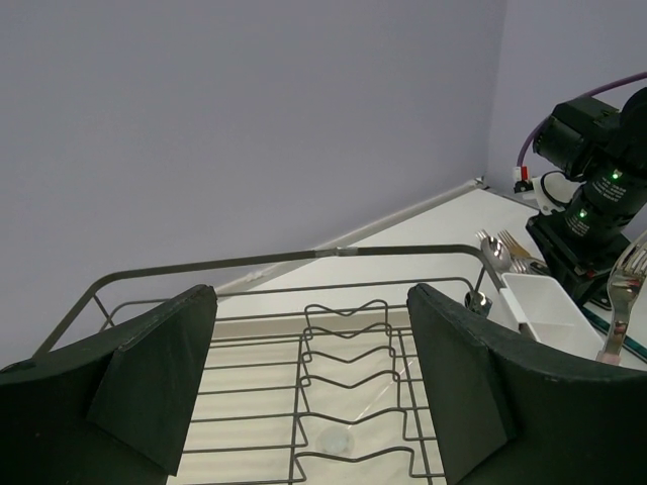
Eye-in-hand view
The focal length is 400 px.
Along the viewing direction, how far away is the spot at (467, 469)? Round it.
Looks like 9 centimetres.
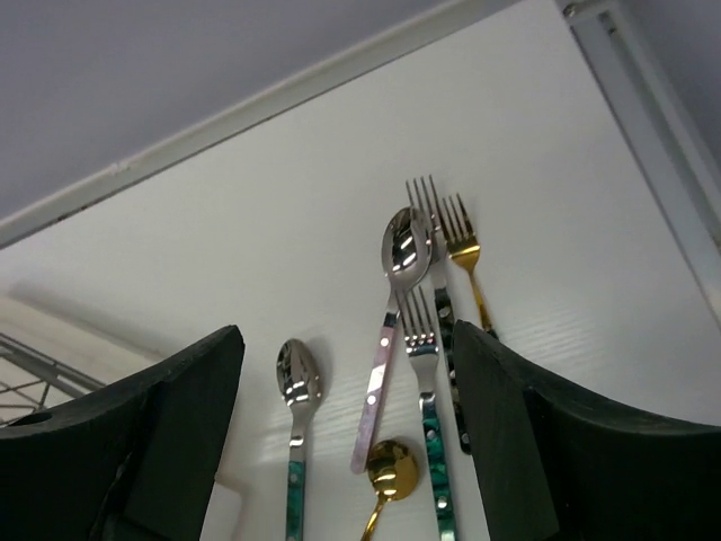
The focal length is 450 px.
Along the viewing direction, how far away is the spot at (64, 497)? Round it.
Looks like 6 centimetres.
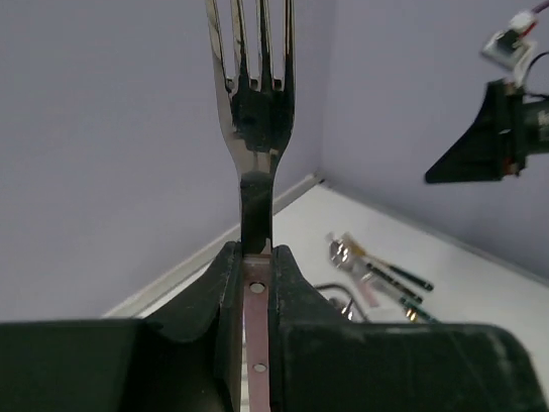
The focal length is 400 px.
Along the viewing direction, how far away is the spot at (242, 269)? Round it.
Looks like 12 centimetres.
